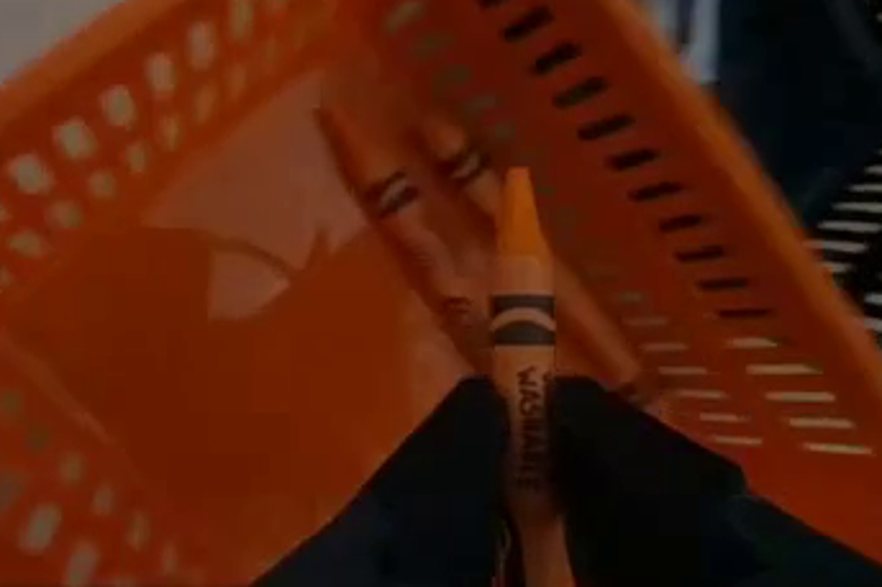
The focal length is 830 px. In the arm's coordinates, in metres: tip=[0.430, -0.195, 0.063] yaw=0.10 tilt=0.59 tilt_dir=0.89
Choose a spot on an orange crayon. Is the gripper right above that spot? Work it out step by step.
Orange crayon: pixel (524, 449)
Going straight down, the gripper lands at: (380, 380)
Gap right in the picture: about -0.008 m (as if seen from straight overhead; perspective puts the point's pixel right of the landing spot)
Gap up in the picture: about -0.003 m
Picture right, in the arm's axes = (cos(yaw), sin(yaw)) = (cos(0.10), sin(0.10)) = (0.995, 0.100)
Picture up, in the arm's axes = (-sin(yaw), cos(yaw)) = (-0.100, 0.995)
Move = gap right * picture right + gap up * picture up = -0.008 * (0.995, 0.100) + (-0.003) * (-0.100, 0.995) = (-0.008, -0.004) m
Goal = tip + move = (0.430, -0.195) + (-0.008, -0.004) = (0.422, -0.199) m
Distance to move = sqrt((-0.008)^2 + (-0.004)^2) = 0.009 m
Lined up (within 0.02 m)? 0.009 < 0.02, so yes
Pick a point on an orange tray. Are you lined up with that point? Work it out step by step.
Orange tray: pixel (85, 349)
Going straight down, the gripper lands at: (380, 380)
Gap right in the picture: about -0.054 m
Gap up in the picture: about 0.006 m
Picture right, in the arm's axes = (cos(yaw), sin(yaw)) = (cos(0.10), sin(0.10)) = (0.995, 0.100)
Picture up, in the arm's axes = (-sin(yaw), cos(yaw)) = (-0.100, 0.995)
Move = gap right * picture right + gap up * picture up = -0.054 * (0.995, 0.100) + 0.006 * (-0.100, 0.995) = (-0.054, 0.001) m
Goal = tip + move = (0.430, -0.195) + (-0.054, 0.001) = (0.376, -0.194) m
Distance to move = sqrt((-0.054)^2 + 0.001^2) = 0.054 m
Lined up (within 0.02 m)? 0.054 >= 0.02, so no
